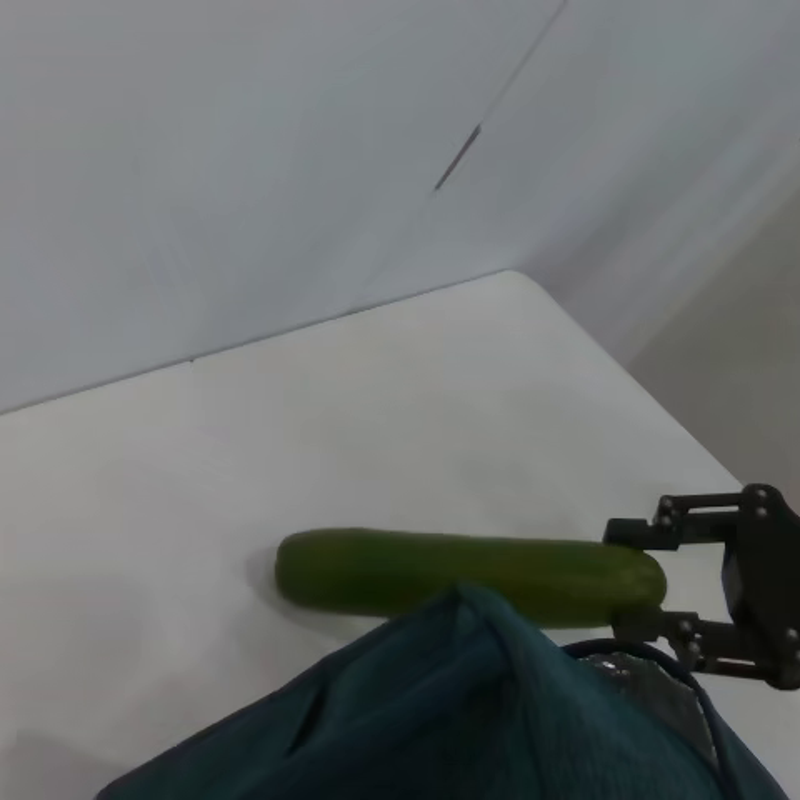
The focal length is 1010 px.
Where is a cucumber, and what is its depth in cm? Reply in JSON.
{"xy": [349, 570], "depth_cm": 45.5}
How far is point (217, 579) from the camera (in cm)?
46.3
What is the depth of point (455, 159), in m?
0.575
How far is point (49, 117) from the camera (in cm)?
33.4
